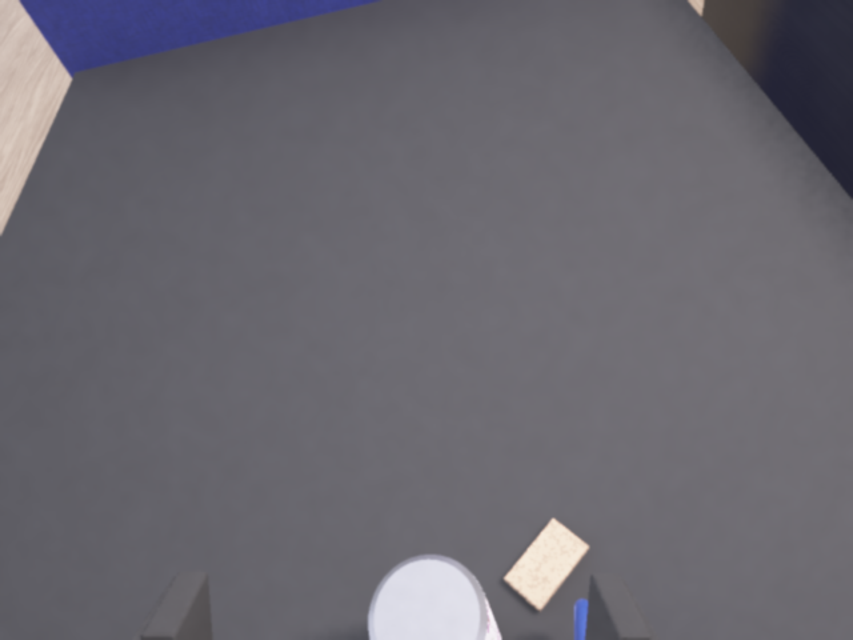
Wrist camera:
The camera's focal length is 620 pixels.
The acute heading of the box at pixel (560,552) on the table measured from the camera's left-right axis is 46 degrees.
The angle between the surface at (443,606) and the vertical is 90 degrees.
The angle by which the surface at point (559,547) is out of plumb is 90 degrees.
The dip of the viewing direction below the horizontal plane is 51 degrees.
